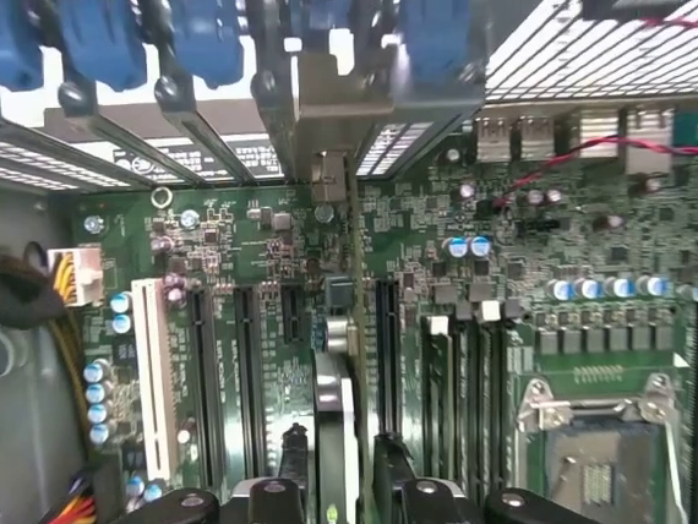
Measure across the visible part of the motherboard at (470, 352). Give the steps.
True size ~ 27.0 cm
Edge pixels: (87, 380), (695, 337)
Apparent size = sqrt((695 - 87)**2 + (380 - 337)**2) = 610 px
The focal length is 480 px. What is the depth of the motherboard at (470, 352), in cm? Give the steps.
Distance = focal length * true size / apparent size = 480 * 27.0 / 610 = 21.2 cm
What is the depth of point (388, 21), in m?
0.09
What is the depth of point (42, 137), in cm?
11.7
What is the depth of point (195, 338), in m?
0.21
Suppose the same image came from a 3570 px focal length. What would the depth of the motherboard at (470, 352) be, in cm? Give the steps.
Distance = focal length * true size / apparent size = 3570 * 27.0 / 610 = 158.0 cm
